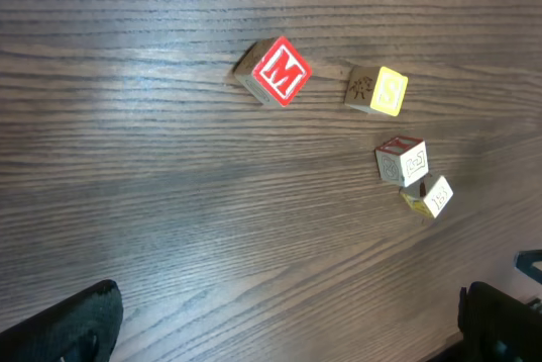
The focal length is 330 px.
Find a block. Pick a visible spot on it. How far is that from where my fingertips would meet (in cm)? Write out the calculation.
Where the fingertips would meet: pixel (283, 299), depth ≈ 9.5 cm
Block: pixel (273, 71), depth ≈ 19.0 cm
Ahead = object depth - fingertip depth = 19.0 - 9.5 = 9.5 cm
Right of the fingertips ≈ -0.7 cm
Down from the fingertips ≈ -9.8 cm
Total distance = sqrt(ahead^2 + right^2 + down^2) = sqrt(9.5^2 + (-0.7)^2 + (-9.8)^2) = 13.7 cm
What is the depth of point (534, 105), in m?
0.394
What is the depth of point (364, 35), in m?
0.250
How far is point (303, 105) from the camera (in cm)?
24.1
